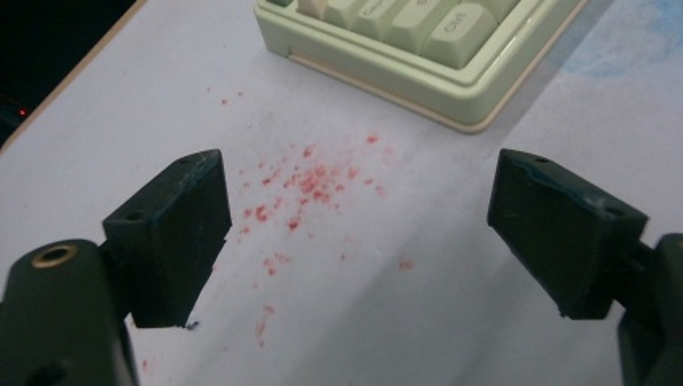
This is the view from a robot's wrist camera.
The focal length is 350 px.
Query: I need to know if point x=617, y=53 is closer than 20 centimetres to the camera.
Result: Yes.
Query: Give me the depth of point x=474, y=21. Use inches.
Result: 4.7 inches.
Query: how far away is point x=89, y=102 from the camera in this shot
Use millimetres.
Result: 301 millimetres.
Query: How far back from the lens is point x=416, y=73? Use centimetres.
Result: 13.0 centimetres.
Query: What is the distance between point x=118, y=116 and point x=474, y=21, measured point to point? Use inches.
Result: 10.3 inches.
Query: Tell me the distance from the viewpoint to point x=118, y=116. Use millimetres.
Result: 266 millimetres.
